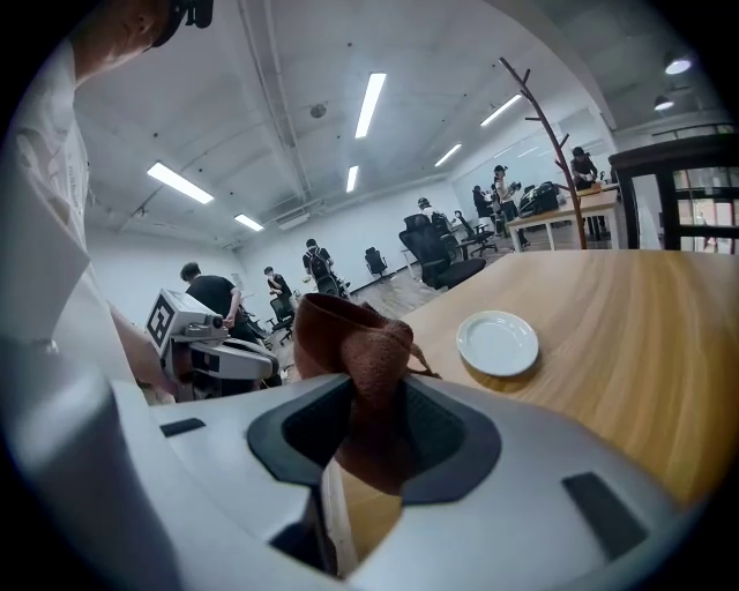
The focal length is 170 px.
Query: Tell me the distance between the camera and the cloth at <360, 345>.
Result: 0.10 meters
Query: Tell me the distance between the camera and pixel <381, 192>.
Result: 5.22 meters
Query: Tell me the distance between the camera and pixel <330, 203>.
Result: 4.95 meters
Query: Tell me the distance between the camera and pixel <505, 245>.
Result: 3.51 meters
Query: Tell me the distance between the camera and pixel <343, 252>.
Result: 5.24 meters
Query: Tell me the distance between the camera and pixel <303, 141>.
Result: 2.55 meters
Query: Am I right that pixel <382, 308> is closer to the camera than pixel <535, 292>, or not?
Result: No
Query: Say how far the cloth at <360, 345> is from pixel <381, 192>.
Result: 6.07 meters
